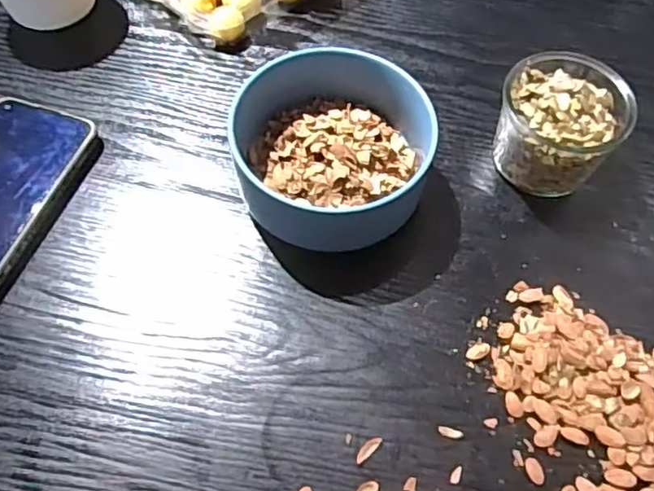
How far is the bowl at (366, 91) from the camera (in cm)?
38.1
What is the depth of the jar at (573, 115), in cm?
39.7
